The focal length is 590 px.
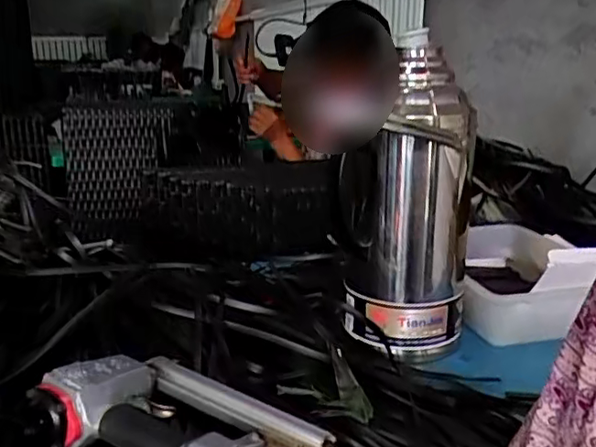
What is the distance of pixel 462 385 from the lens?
65.8 cm

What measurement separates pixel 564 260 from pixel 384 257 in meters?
0.212

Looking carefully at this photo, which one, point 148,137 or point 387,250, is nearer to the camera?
point 387,250

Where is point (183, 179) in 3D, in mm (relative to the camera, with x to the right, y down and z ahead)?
(-223, -85, 1148)

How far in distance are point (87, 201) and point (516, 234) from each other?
3.677 ft

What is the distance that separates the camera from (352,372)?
2.187ft

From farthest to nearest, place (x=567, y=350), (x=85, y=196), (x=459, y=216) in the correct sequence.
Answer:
(x=85, y=196) → (x=459, y=216) → (x=567, y=350)

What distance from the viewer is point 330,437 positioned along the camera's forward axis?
526 millimetres

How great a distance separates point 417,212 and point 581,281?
23.4 centimetres

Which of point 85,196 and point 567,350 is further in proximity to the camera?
point 85,196

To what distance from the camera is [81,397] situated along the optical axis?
508 millimetres

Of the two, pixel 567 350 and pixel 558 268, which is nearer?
pixel 567 350

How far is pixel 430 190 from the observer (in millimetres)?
667

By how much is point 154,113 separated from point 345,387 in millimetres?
1180

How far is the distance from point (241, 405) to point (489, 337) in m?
0.351

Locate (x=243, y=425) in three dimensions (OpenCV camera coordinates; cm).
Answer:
(-5.0, 18.7, 54.7)

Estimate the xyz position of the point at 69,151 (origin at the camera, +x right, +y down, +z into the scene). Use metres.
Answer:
(-0.629, -0.198, 1.611)

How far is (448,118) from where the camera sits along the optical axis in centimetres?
64.9

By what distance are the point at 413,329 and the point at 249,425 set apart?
0.815ft

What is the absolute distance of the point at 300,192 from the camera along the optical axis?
1047 millimetres

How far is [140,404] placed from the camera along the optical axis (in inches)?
21.43

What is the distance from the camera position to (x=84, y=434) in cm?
50.3

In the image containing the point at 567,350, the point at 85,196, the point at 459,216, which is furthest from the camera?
the point at 85,196
